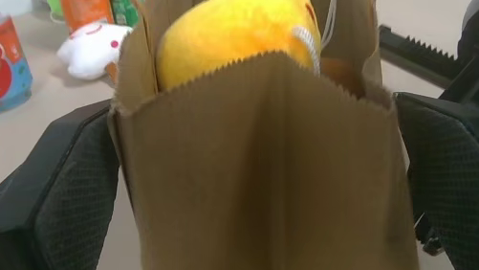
> How far away from the viewer does the small white soft toy @ (x=90, y=49) sit, in millimetres?
377
> The small white soft toy @ (x=90, y=49) less wide than 40 millimeters?
no
